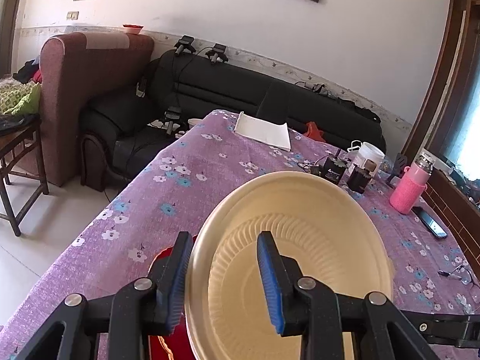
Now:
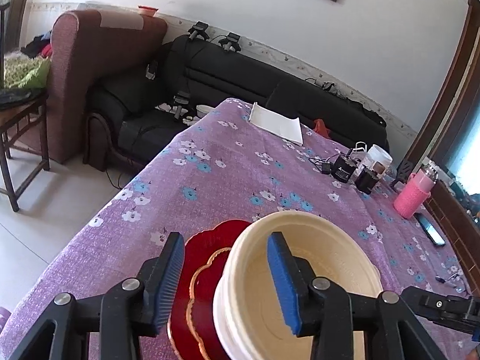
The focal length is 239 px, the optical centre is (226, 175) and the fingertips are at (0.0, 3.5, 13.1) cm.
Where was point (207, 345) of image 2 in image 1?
[179, 358]
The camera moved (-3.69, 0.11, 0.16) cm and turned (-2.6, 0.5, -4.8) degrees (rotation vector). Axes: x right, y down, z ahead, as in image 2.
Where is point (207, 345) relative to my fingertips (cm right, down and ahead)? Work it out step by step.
Same point in image 1: (179, 358)
Lens distortion: too large to triangulate
Estimated depth ≈ 14.8 cm
Right of the camera ≈ -1.5 cm
Down from the camera ≈ 13.0 cm
Offset = (right, down, depth) - fingertips = (-1.5, 13.0, 14.8) - (0.0, 3.5, 13.1) = (-1.5, 9.5, 1.7) cm
Between the fingers? no
